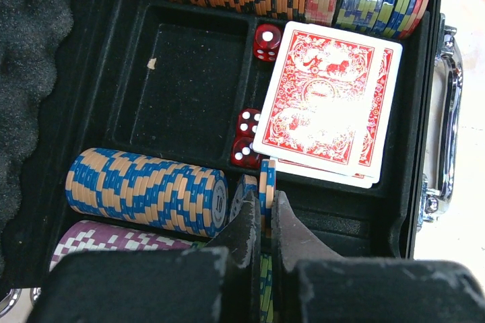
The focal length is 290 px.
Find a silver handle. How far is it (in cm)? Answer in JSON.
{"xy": [436, 193], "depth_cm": 16.9}
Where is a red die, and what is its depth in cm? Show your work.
Position in the image: (268, 33)
Edge pixels: (254, 40), (279, 44)
Size in pixels = √((279 − 254)² + (44 − 40)²) = 25 px
True size ≈ 1.7 cm
Distance from the camera = focal length × true size / size in pixels = 290 × 1.7 / 25 = 19.7 cm
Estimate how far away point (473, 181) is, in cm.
20.1
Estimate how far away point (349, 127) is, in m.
0.17
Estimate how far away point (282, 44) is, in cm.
18.3
